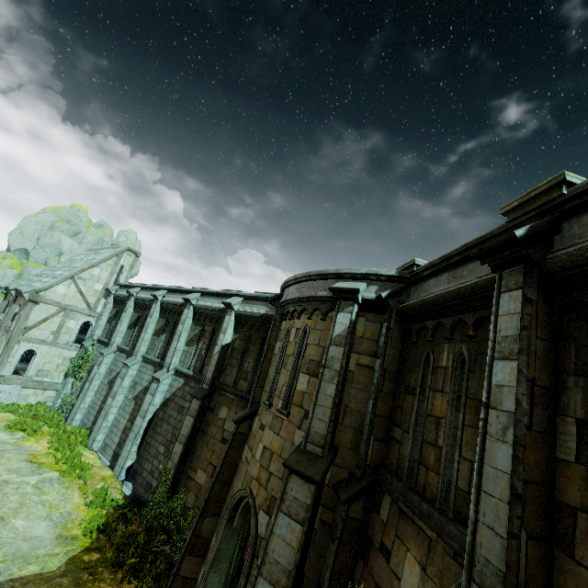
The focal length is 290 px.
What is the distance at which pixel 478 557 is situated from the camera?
10.8 ft

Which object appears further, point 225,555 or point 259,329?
point 259,329

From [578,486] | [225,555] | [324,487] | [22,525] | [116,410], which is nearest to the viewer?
[578,486]

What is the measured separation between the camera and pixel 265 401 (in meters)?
9.20

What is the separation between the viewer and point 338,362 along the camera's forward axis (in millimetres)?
7371

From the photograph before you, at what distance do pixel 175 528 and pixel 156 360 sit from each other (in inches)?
335

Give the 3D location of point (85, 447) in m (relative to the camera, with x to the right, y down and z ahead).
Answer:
(-11.60, 8.58, 16.39)

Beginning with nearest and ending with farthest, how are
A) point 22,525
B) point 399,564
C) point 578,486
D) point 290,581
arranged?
point 578,486, point 399,564, point 290,581, point 22,525

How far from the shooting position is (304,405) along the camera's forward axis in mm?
7891

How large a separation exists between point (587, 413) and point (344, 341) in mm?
4782

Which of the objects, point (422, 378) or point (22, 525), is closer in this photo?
point (422, 378)

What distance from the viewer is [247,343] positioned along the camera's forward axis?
1398 cm

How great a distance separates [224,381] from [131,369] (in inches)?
305

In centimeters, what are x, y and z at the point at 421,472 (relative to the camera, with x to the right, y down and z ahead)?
(225, 316, 520)

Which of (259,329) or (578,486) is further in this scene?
(259,329)

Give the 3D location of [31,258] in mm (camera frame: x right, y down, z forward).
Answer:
(-29582, -3989, 33156)

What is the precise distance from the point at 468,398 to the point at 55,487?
15871mm

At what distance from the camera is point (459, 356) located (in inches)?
201

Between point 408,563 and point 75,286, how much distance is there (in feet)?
84.8

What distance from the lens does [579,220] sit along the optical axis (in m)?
3.62

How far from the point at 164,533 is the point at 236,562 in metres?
3.75

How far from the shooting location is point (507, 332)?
377 cm

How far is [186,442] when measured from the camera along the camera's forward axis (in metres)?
12.7
